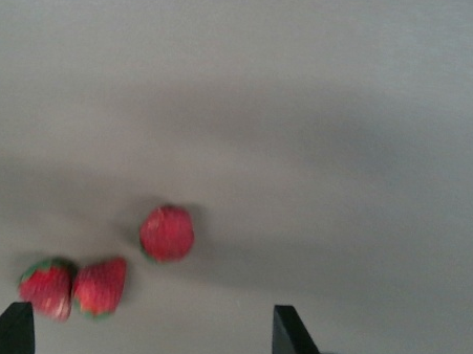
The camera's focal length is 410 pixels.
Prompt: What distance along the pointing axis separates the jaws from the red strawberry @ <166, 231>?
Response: The red strawberry @ <166, 231>: 66 millimetres.

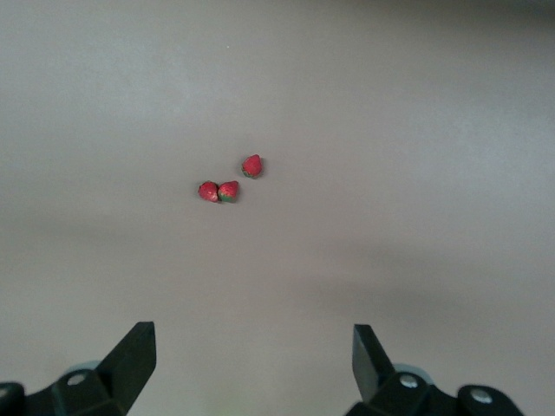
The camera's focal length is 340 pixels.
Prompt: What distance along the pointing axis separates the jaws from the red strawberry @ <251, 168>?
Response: The red strawberry @ <251, 168>: 395 millimetres.

